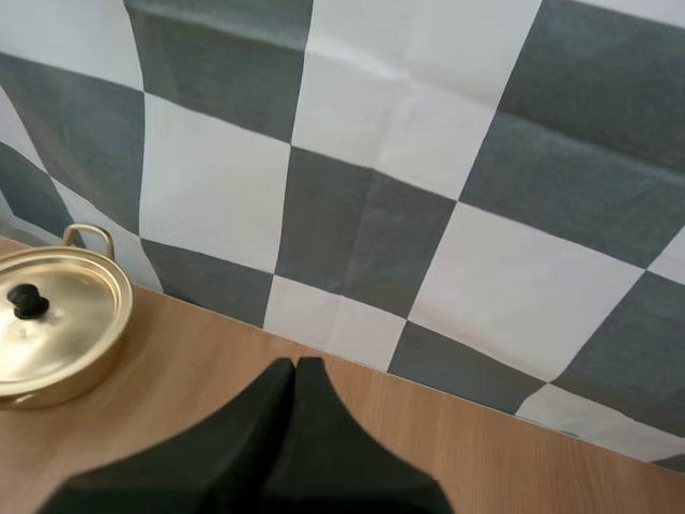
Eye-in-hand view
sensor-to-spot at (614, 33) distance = 25.3 cm.
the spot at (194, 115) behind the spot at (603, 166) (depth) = 8.8 cm.
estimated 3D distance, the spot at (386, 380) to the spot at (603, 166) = 31.2 cm.
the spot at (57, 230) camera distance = 60.4 cm.
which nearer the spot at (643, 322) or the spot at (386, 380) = The spot at (643, 322).
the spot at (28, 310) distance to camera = 37.7 cm.
